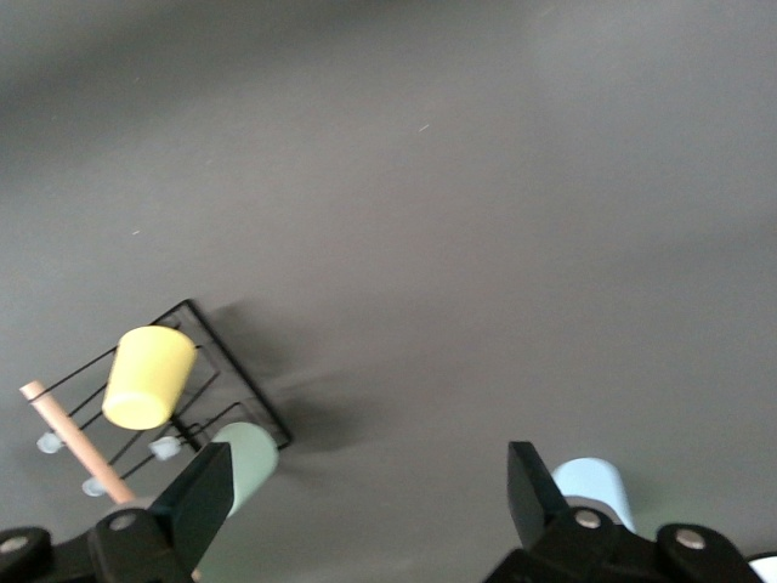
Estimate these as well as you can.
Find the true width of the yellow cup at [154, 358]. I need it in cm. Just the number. 6.7
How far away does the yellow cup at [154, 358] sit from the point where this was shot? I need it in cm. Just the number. 45.8
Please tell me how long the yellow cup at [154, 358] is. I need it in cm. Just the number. 10.3
